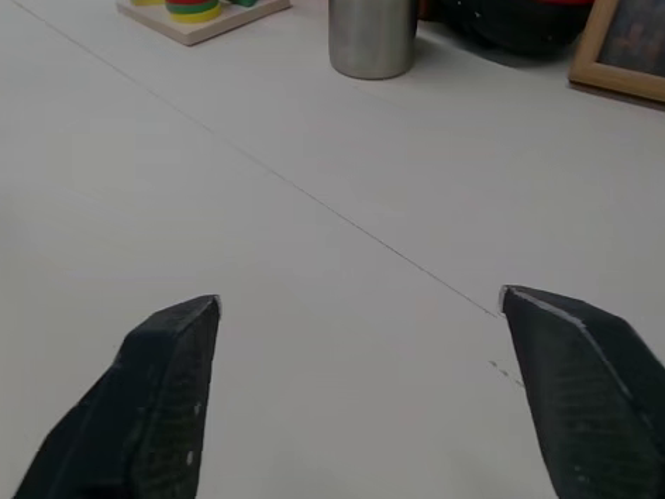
Estimate how far from the lens the spot at (110,412) is.
(A) 3.4 centimetres
(B) 1.8 centimetres
(C) 11.8 centimetres
(D) 6.3 centimetres
=> (D)
How far apart are the spot at (134,260) and the spot at (110,412) in real space, point to point?
(A) 11.2 centimetres
(B) 5.3 centimetres
(C) 23.5 centimetres
(D) 49.1 centimetres
=> (C)
Is the spot at (134,260) nearer the camera than the spot at (221,11), or is it the reverse?
(A) the spot at (221,11)
(B) the spot at (134,260)
=> (B)
Tell me how far into the scene the spot at (289,13) sits, measured from the camera.
(A) 25.0 centimetres
(B) 37.1 centimetres
(C) 16.8 centimetres
(D) 55.1 centimetres
=> (D)
distance camera the spot at (135,41)
(A) 188.6 centimetres
(B) 25.7 centimetres
(C) 49.9 centimetres
(D) 97.0 centimetres
=> (C)
Please compute the straight-line distance between the spot at (521,59) and the spot at (135,41).
(A) 10.1 centimetres
(B) 35.0 centimetres
(C) 23.1 centimetres
(D) 15.3 centimetres
=> (B)
is the spot at (521,59) further away than 25 centimetres from cam
(A) Yes
(B) No
=> (A)
